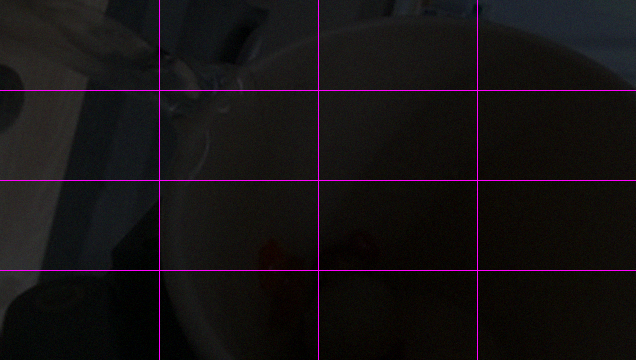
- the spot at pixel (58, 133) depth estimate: 17.1 inches.
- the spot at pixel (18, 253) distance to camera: 17.0 inches.
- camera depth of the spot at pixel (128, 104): 62.0 inches.
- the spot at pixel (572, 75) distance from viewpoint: 3.4 inches.
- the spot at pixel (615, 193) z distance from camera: 3.3 inches.
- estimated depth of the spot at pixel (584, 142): 3.5 inches.
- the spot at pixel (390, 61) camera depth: 3.7 inches.
